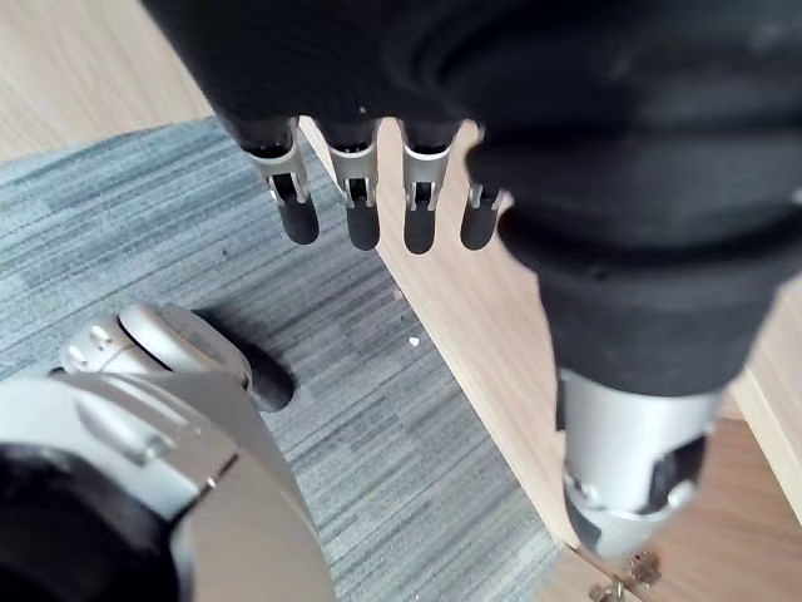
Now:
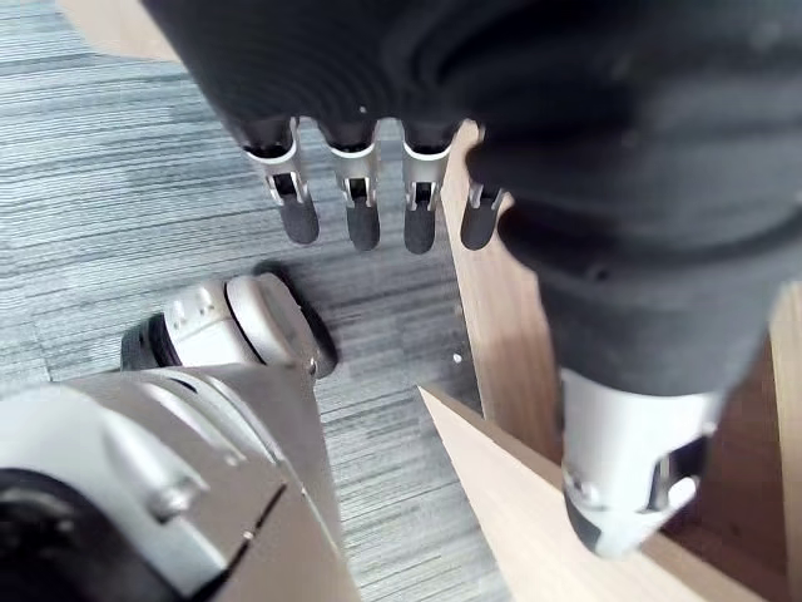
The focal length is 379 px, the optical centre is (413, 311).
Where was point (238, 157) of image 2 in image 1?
[126, 224]
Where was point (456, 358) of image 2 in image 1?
[413, 341]
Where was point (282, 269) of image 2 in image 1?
[207, 313]
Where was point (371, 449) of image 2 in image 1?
[361, 461]
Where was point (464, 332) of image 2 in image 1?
[411, 314]
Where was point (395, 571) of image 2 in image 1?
[430, 576]
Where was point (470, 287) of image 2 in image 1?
[399, 269]
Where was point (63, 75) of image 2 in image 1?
out of view
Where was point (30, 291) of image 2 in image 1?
out of view
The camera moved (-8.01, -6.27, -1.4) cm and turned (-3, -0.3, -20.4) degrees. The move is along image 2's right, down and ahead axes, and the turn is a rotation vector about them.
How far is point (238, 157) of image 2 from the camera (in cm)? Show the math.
Match in image 1: (126, 224)
Lens distortion: small
Without the rotation = (126, 224) rotated by (3, 0.3, 20.4) degrees = (176, 107)
Disparity in x = 176 - 238 = -62 px
Pixels from centre = 176 - 413 = -237 px
Depth = (focal length · move right - pixels from centre · move ahead) / disparity = (379 · (-8.01) - (-237) · (-1.4)) / (-62) = (-3035.79 - 331.8) / (-62) = -3367.59 / (-62) = 54.3 cm
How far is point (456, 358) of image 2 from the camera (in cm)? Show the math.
Match in image 1: (413, 341)
Lens distortion: small
Without the rotation = (413, 341) rotated by (3, 0.3, 20.4) degrees = (408, 320)
Disparity in x = 408 - 456 = -48 px
Pixels from centre = 408 - 413 = -5 px
Depth = (focal length · move right - pixels from centre · move ahead) / disparity = (379 · (-8.01) - (-5) · (-1.4)) / (-48) = (-3035.79 - 7) / (-48) = -3042.79 / (-48) = 63.4 cm
